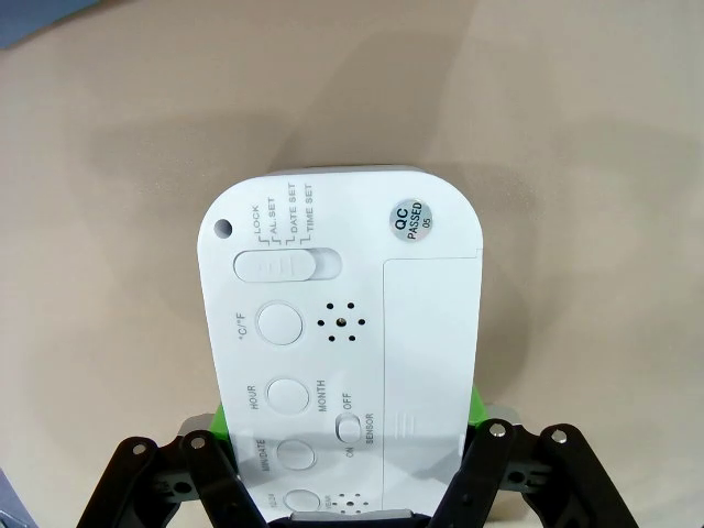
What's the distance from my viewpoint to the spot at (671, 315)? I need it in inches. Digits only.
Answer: 5.6
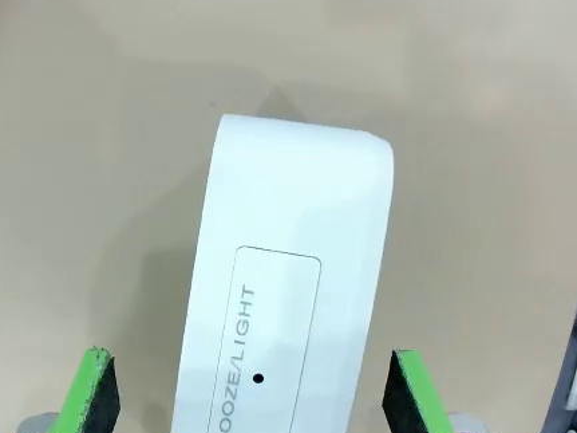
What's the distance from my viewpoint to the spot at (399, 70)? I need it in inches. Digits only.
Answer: 7.7
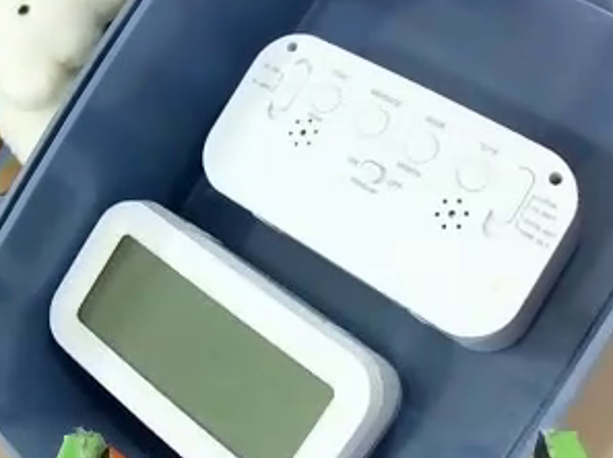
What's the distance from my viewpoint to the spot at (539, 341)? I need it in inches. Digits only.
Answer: 10.9
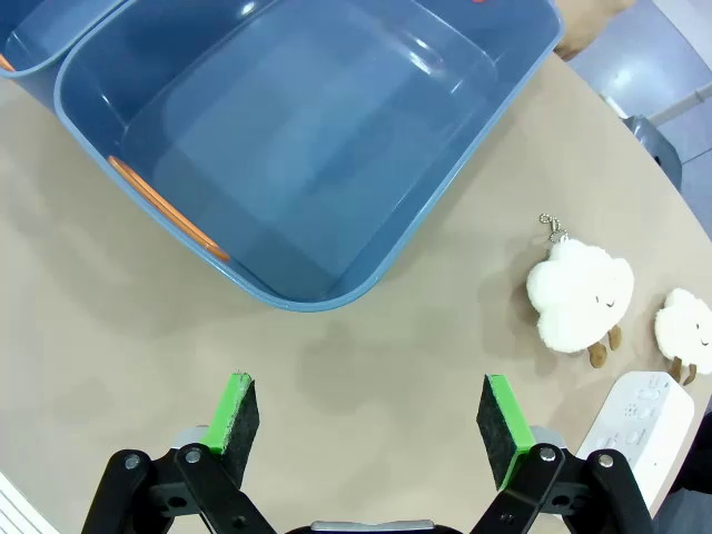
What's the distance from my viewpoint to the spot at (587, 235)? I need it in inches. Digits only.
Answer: 11.8
